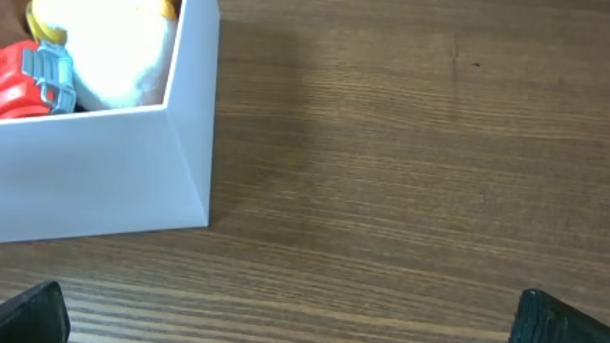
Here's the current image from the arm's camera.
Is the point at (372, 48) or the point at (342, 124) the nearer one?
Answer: point at (342, 124)
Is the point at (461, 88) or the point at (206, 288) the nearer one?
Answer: point at (206, 288)
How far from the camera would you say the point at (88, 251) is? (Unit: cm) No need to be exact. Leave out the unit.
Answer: 24
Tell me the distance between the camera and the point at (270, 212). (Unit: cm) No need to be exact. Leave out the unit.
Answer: 25
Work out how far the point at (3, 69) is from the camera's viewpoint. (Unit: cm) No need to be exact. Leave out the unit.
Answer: 22
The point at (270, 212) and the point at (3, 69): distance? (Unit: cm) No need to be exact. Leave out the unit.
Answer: 15
